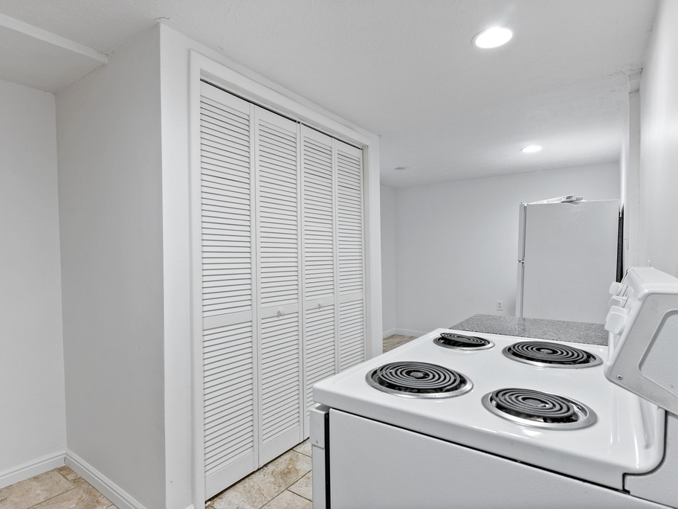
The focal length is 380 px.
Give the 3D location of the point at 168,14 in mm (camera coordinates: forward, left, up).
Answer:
(1610, 722, 1016)

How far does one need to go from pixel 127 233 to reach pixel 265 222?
71 centimetres

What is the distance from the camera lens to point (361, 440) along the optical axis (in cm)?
88

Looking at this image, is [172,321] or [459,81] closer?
[172,321]

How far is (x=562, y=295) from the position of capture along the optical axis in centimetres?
331

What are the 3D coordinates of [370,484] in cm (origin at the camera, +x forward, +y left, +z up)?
(86, -7, -52)

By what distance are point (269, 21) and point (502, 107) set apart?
5.81ft

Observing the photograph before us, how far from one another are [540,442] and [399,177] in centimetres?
463

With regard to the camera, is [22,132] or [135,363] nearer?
[135,363]

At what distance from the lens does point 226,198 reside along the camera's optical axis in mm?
1987

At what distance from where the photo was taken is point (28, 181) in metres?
2.21

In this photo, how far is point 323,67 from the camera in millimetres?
2059

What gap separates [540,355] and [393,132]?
242 cm

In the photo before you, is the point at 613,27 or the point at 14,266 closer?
the point at 613,27

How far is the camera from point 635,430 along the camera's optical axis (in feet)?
2.22

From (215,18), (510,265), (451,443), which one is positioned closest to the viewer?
(451,443)

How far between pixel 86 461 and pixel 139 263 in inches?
51.0

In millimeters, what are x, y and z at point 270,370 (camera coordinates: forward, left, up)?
(2244, 406, -689)

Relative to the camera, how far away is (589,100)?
2.56m

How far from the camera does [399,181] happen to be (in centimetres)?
533

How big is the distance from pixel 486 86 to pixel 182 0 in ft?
5.70

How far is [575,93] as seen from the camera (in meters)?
2.44

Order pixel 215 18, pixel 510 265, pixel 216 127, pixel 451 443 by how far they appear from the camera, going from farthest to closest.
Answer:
pixel 510 265, pixel 216 127, pixel 215 18, pixel 451 443
